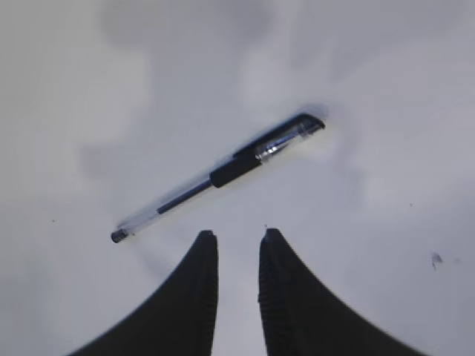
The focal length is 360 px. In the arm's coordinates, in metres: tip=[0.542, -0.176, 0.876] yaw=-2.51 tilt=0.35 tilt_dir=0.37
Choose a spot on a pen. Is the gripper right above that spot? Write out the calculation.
Pen: pixel (304, 125)
Spot straight below the gripper: (284, 161)
Gap right in the picture ≈ 0.010 m
Gap up in the picture ≈ 0.021 m
Picture right, in the arm's axes = (cos(yaw), sin(yaw)) = (cos(-2.51), sin(-2.51)) = (-0.807, -0.590)
Picture up, in the arm's axes = (-sin(yaw), cos(yaw)) = (0.590, -0.807)
Move = gap right * picture right + gap up * picture up = 0.010 * (-0.807, -0.590) + 0.021 * (0.590, -0.807) = (0.004, -0.023) m
Goal = tip + move = (0.542, -0.176) + (0.004, -0.023) = (0.546, -0.199) m
Distance to move = sqrt(0.004^2 + (-0.023)^2) = 0.023 m
Lined up (within 0.02 m)? 0.023 >= 0.02, so no
